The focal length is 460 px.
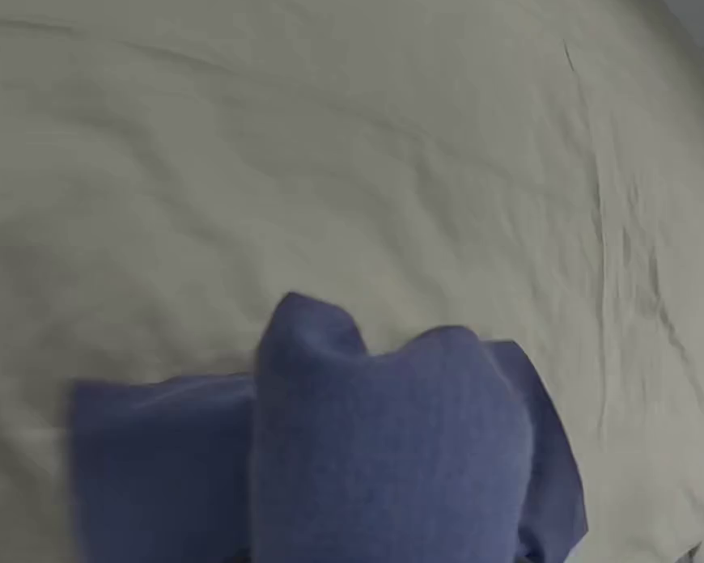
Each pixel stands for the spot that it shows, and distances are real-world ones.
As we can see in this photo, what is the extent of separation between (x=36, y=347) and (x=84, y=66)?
127 mm

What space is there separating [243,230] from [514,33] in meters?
0.318

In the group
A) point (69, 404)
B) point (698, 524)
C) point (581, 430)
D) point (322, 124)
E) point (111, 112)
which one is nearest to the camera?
point (69, 404)

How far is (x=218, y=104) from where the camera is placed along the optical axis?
210mm

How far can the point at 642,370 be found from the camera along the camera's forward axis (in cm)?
37.9

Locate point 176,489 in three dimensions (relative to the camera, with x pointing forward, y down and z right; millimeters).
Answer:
(150, 76, -66)

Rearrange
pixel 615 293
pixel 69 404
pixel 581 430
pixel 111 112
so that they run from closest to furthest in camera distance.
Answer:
pixel 69 404 → pixel 111 112 → pixel 581 430 → pixel 615 293

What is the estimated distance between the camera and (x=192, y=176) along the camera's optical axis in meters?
0.199

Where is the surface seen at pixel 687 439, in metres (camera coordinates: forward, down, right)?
(0.429, 0.188, 0.398)

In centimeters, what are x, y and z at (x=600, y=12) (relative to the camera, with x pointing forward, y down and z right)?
(50.9, -38.2, 33.7)

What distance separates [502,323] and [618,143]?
0.301 meters

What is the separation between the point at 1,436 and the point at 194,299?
100 millimetres

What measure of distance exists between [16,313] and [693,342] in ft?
2.142

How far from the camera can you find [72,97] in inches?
6.85

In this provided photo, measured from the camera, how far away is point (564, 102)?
0.381m

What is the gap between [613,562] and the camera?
1.048 feet

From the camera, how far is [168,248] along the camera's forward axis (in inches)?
7.43

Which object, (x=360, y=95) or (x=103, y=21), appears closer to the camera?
(x=103, y=21)

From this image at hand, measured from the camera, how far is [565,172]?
0.356 meters

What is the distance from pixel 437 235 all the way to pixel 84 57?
0.213 m

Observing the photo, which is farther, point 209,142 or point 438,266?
point 438,266

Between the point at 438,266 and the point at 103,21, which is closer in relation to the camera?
the point at 103,21

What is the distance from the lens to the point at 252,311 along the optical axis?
7.99 inches
